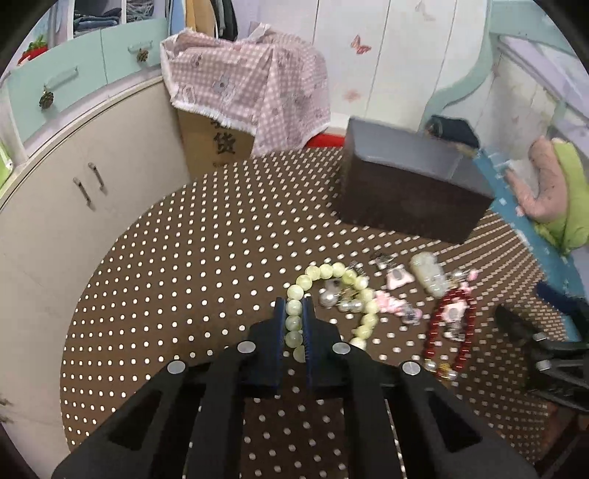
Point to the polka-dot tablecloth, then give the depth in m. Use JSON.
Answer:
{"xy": [183, 287], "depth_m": 0.153}

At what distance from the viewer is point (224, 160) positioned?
2.976 ft

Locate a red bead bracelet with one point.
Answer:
(451, 331)

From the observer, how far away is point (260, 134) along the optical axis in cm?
65.4

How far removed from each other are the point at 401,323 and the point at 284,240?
0.370 feet

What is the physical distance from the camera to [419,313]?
0.143 meters

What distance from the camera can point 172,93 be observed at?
608 millimetres

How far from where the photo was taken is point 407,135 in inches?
7.75

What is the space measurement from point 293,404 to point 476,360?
5.77 inches

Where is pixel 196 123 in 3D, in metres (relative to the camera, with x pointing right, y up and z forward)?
(-0.409, 0.507, 0.774)

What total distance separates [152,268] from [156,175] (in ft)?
2.687

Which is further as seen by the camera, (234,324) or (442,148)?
(442,148)

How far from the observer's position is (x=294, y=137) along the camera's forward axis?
2.888 feet

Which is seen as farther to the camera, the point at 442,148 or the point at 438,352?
the point at 442,148

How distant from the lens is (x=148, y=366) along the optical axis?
0.371ft

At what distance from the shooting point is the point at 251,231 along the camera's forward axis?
19.0 centimetres

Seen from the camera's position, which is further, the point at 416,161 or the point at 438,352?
the point at 416,161

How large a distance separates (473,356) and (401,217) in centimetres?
13.8

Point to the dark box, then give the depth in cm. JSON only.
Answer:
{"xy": [412, 192], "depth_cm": 16.2}

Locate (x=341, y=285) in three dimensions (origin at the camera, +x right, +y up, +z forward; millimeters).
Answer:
(32, -27, 154)
